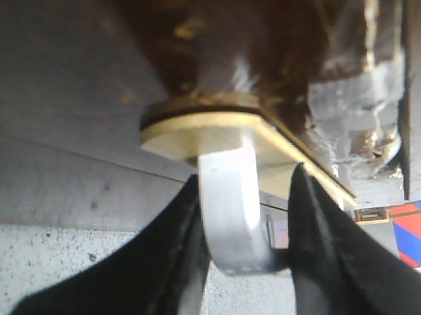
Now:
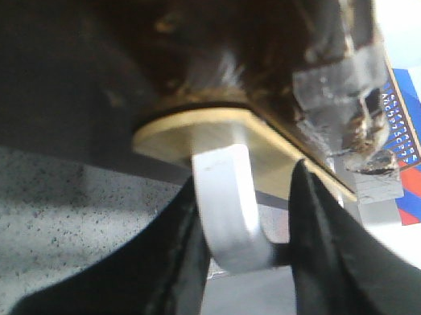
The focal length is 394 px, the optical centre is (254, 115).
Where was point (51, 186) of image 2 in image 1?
out of view
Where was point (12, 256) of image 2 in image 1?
out of view
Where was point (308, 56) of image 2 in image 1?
moved
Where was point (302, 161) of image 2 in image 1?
moved
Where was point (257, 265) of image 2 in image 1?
moved
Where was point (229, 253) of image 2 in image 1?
moved
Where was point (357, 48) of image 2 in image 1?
moved
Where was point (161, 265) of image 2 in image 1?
on the gripper
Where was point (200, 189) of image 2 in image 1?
moved
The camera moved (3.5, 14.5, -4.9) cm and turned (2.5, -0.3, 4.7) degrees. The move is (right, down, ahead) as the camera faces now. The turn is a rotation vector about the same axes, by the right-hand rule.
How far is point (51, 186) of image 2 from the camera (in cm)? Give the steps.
In image 1: out of view, so can't triangulate
Estimated depth: about 24.1 cm
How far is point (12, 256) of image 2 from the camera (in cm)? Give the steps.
In image 1: out of view, so can't triangulate
Estimated depth: about 20.6 cm
